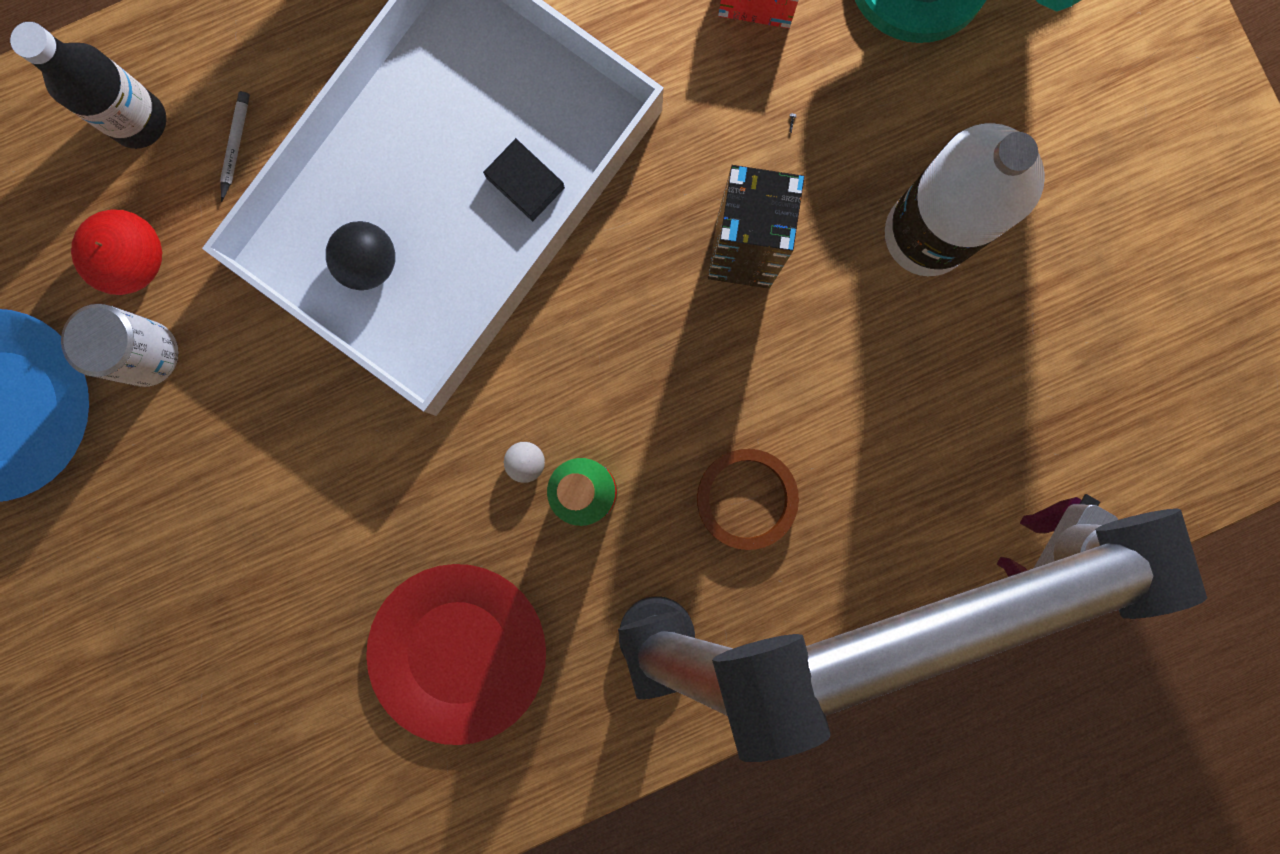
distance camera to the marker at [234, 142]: 1.30 m
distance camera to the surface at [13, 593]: 1.29 m
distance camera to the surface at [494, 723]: 1.27 m
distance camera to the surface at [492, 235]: 1.30 m
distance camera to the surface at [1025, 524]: 1.17 m
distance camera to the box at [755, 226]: 1.10 m
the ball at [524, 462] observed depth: 1.25 m
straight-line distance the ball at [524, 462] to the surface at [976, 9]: 0.63 m
